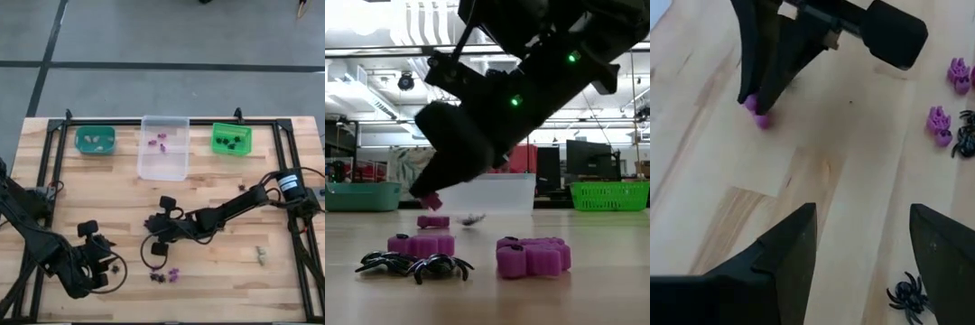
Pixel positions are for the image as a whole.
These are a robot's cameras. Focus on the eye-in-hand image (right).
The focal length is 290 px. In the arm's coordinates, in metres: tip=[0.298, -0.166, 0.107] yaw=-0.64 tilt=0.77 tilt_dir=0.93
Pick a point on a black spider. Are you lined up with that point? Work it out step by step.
Black spider: at (909, 296)
Going straight down, the gripper lands at: (851, 255)
Offset right in the image: about 0.039 m
Offset up in the image: about -0.027 m
Image right, in the arm's axes = (cos(yaw), sin(yaw)) = (cos(-0.64), sin(-0.64)) = (0.802, -0.597)
Image up, in the arm's axes = (-sin(yaw), cos(yaw)) = (0.597, 0.802)
Move = offset right * image right + offset up * image up = 0.039 * (0.802, -0.597) + (-0.027) * (0.597, 0.802) = (0.015, -0.045) m
Goal = tip + move = (0.298, -0.166) + (0.015, -0.045) = (0.313, -0.211) m
Length of the move = sqrt(0.015^2 + (-0.045)^2) = 0.047 m
Lined up (within 0.02 m)? 0.047 >= 0.02, so no
